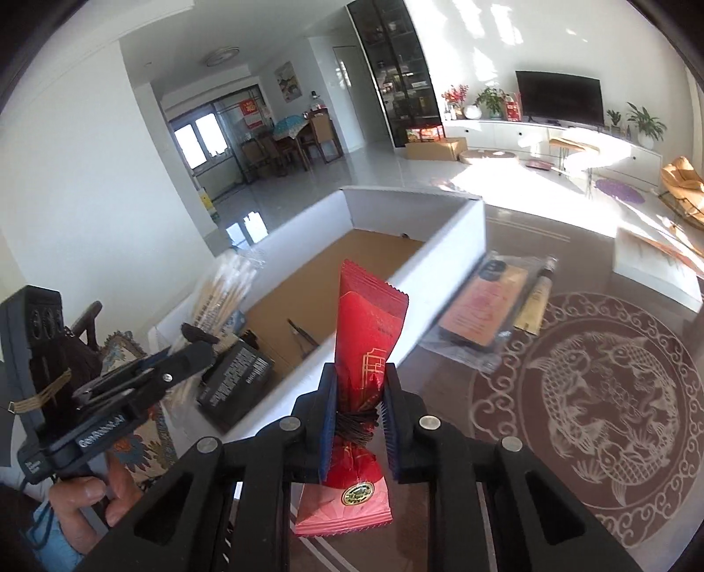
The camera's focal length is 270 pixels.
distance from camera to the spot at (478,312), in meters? Around 0.320 meters
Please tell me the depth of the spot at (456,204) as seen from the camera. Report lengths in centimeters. Around 38.9 centimeters
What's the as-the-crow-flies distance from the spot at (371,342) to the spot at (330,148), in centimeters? Around 475.4 centimeters
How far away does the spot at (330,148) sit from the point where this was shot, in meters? Around 4.048 meters
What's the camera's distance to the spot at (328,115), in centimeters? Around 376.1 centimeters
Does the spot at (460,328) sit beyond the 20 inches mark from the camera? No
